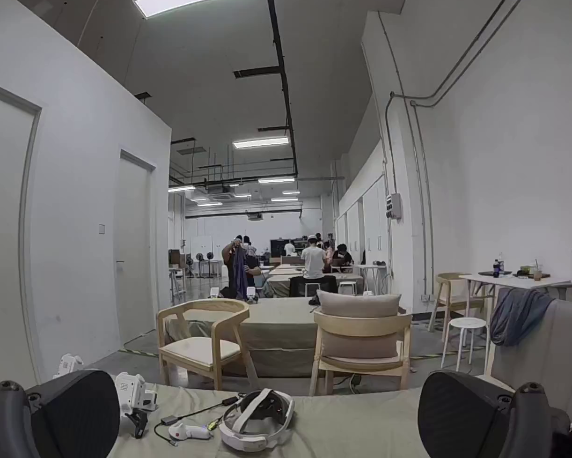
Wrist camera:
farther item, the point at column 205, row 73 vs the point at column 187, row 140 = The point at column 187, row 140.
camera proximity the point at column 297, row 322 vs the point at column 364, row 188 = The point at column 297, row 322.
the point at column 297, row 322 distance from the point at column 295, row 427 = 1.25 m.
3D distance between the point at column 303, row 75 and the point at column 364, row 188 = 3.19 m.
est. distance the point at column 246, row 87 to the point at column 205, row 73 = 1.21 m.
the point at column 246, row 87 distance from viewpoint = 6.31 m.
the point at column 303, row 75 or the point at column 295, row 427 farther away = The point at column 303, row 75.
